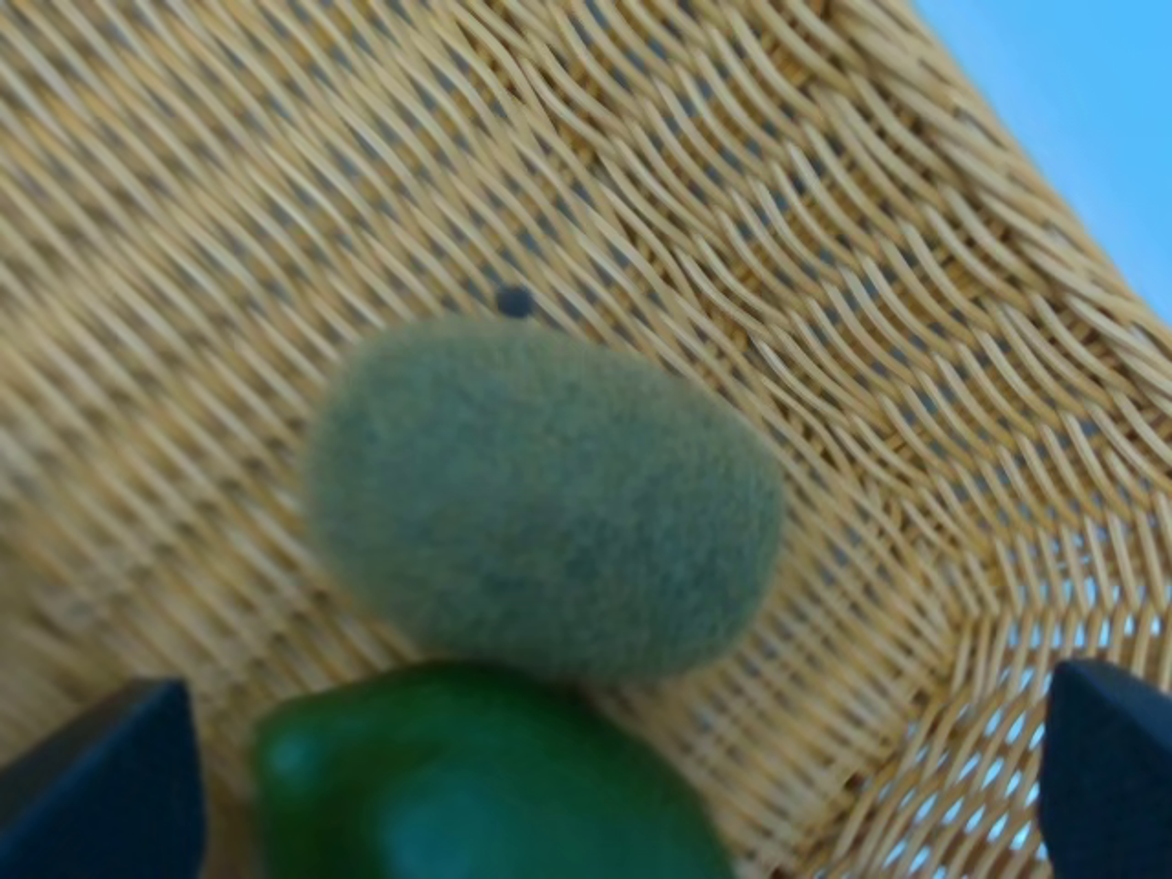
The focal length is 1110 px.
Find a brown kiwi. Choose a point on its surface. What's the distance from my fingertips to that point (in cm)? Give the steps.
Where the fingertips would meet: pixel (614, 722), depth ≈ 12.0 cm
Brown kiwi: pixel (552, 497), depth ≈ 15.6 cm
Ahead = object depth − fingertip depth = 15.6 − 12.0 = 3.6 cm
Right of the fingertips ≈ -0.8 cm
Down from the fingertips ≈ -2.3 cm
Total distance = √(ahead² + right² + down²) = √(3.6² + (-0.8)² + (-2.3)²) = 4.3 cm
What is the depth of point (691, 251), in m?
0.214
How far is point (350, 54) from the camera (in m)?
0.198
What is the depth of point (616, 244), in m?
0.212
